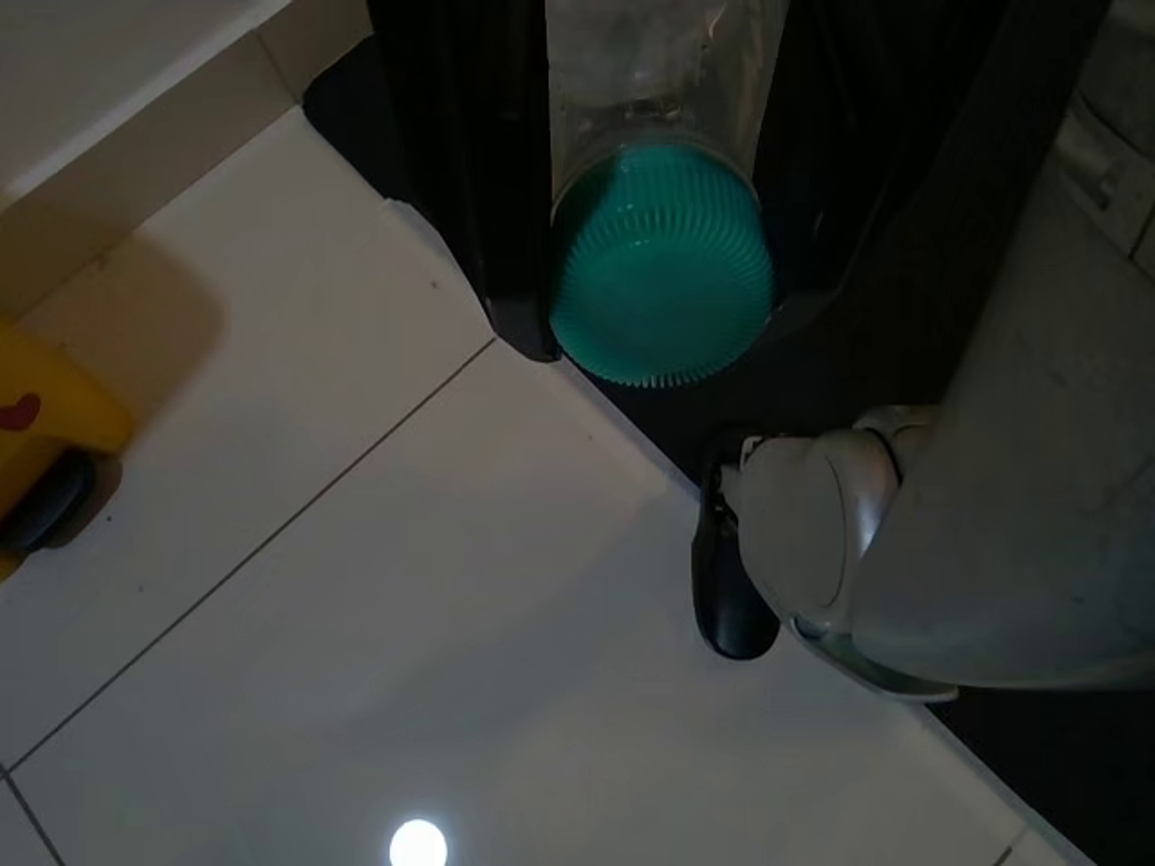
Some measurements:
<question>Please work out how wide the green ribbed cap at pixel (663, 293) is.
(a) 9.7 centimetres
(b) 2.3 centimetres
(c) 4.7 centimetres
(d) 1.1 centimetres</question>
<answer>b</answer>
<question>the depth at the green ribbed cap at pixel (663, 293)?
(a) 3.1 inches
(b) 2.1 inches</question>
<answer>a</answer>
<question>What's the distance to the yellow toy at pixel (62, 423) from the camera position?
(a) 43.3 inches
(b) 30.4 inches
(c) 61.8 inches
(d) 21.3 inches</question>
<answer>d</answer>
